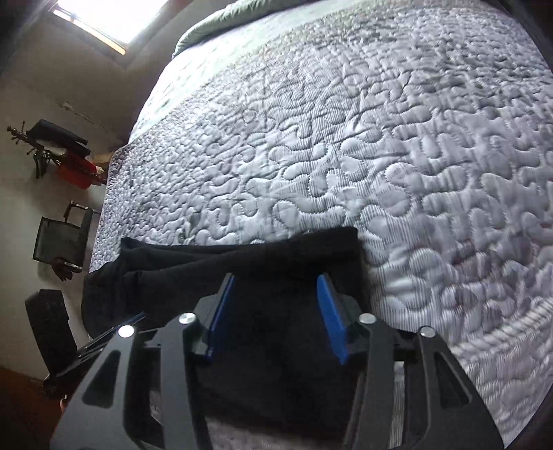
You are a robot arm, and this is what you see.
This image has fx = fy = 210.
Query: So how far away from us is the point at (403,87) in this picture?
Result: 14.6 cm
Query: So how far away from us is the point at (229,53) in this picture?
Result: 49.6 cm
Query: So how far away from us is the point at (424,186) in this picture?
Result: 12.4 cm
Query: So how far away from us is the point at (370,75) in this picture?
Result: 17.0 cm
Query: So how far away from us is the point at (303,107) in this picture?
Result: 20.8 cm
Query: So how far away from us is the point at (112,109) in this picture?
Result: 150.1 cm
